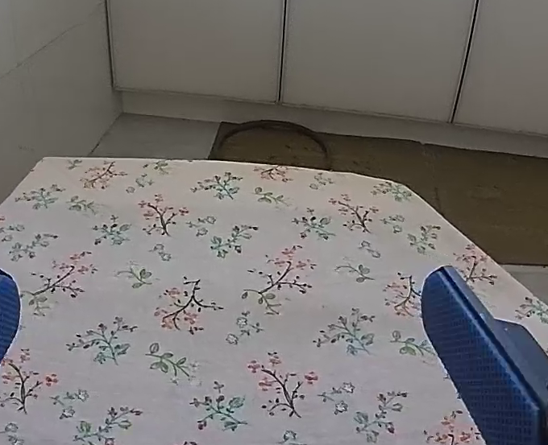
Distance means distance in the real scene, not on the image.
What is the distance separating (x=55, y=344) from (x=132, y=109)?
0.900m

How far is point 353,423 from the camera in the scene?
349mm

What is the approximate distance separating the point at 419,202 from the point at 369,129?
613mm

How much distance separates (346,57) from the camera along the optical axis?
1006mm

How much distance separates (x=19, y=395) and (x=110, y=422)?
76 mm

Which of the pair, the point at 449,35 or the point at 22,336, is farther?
the point at 449,35

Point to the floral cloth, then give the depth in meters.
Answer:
(224, 385), 0.368 meters

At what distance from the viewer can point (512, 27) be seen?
915 mm

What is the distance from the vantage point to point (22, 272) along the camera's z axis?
16.78 inches

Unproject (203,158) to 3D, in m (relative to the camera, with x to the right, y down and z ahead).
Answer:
(-0.153, -0.139, 1.067)

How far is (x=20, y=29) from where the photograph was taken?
0.680 meters

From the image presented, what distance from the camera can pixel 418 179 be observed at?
1046 millimetres

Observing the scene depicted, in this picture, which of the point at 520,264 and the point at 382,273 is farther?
the point at 520,264

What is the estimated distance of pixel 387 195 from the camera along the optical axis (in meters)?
0.558

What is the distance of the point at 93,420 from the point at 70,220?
23.0 centimetres

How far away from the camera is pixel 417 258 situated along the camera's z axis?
489 millimetres

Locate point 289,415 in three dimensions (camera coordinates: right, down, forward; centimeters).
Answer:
(1.4, 14.5, 35.3)

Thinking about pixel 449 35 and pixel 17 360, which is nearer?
pixel 17 360

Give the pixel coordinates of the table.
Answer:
(224,256)
